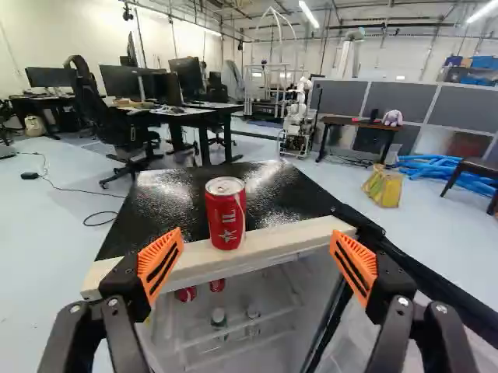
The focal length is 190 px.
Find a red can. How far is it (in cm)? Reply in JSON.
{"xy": [226, 214], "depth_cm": 25.3}
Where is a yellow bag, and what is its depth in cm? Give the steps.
Location: (384, 186)
Opposite edges: (368, 178), (400, 194)
Span in the image = sqrt((400 - 368)^2 + (194 - 178)^2) = 36 px
Actual span: about 37.0 cm
Depth = focal length * actual span / span in the image = 190 * 37.0 / 36 = 195.3 cm
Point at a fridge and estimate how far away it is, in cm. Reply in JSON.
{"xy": [270, 186], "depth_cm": 48.4}
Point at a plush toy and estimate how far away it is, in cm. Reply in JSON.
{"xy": [391, 118], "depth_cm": 256.0}
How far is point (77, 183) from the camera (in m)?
2.087
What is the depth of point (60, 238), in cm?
135.0
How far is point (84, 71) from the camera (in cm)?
140.9
